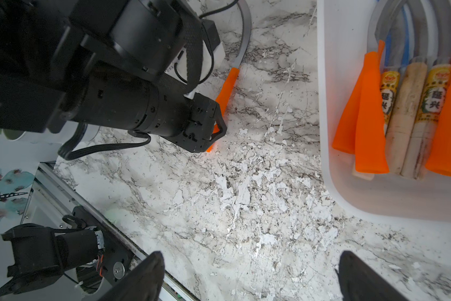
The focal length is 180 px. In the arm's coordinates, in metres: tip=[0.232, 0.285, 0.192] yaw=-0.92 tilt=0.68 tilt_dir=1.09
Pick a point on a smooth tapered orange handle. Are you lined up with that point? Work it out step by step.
Smooth tapered orange handle: pixel (446, 163)
Going straight down, the gripper lands at: (288, 214)
Error right in the image ≈ 0.163 m
Error up in the image ≈ 0.061 m
Image right, in the arm's axes = (cos(yaw), sin(yaw)) = (cos(-0.92), sin(-0.92)) = (0.606, -0.796)
Image up, in the arm's axes = (-sin(yaw), cos(yaw)) = (0.796, 0.606)
Move = error right × image right + error up × image up = 0.163 × (0.606, -0.796) + 0.061 × (0.796, 0.606) = (0.147, -0.093) m
Goal = tip + move = (0.232, 0.285) + (0.147, -0.093) = (0.379, 0.192) m
Distance to move = √(0.147² + (-0.093)²) = 0.174 m
Lined up (within 0.02 m)? 0.174 ≥ 0.02, so no
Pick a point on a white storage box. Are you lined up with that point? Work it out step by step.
White storage box: pixel (394, 199)
Going straight down, the gripper lands at: (288, 214)
Error right in the image ≈ 0.130 m
Error up in the image ≈ 0.024 m
Image right, in the arm's axes = (cos(yaw), sin(yaw)) = (cos(-0.92), sin(-0.92)) = (0.606, -0.796)
Image up, in the arm's axes = (-sin(yaw), cos(yaw)) = (0.796, 0.606)
Move = error right × image right + error up × image up = 0.130 × (0.606, -0.796) + 0.024 × (0.796, 0.606) = (0.098, -0.089) m
Goal = tip + move = (0.232, 0.285) + (0.098, -0.089) = (0.330, 0.196) m
Distance to move = √(0.098² + (-0.089)²) = 0.132 m
Lined up (within 0.02 m)? 0.132 ≥ 0.02, so no
